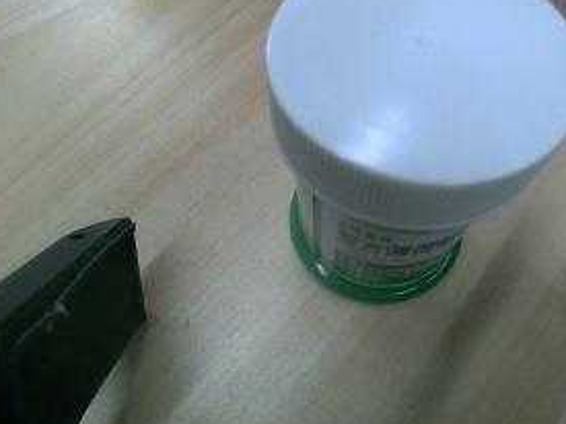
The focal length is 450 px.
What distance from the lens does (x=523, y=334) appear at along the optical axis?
0.09m

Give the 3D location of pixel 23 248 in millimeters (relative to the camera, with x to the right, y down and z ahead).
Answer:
(-60, 8, 107)

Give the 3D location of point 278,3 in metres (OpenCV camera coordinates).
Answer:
(-0.001, -0.064, 0.137)

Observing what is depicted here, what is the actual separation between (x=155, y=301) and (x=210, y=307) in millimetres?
12

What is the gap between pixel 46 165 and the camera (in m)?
0.12

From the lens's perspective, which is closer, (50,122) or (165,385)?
(165,385)

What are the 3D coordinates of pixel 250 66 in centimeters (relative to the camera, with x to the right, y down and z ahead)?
(-0.9, -4.1, 12.7)

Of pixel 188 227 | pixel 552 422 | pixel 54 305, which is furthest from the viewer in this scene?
pixel 188 227

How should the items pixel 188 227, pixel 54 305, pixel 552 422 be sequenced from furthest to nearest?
1. pixel 188 227
2. pixel 552 422
3. pixel 54 305

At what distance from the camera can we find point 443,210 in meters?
0.05

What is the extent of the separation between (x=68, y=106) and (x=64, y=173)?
0.02 metres

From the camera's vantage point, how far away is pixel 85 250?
0.07 meters

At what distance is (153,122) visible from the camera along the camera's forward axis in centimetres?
12.0

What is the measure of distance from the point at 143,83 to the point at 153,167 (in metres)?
0.03

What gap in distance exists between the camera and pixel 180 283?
10.1 centimetres

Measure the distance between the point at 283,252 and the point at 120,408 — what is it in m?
0.05

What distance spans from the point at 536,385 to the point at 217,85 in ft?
0.35

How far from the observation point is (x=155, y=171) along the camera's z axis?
11.4cm

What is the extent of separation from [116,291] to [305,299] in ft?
0.13

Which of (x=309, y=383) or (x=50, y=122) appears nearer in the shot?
(x=309, y=383)

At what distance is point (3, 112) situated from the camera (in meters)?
0.12

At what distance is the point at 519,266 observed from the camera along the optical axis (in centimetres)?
9.8
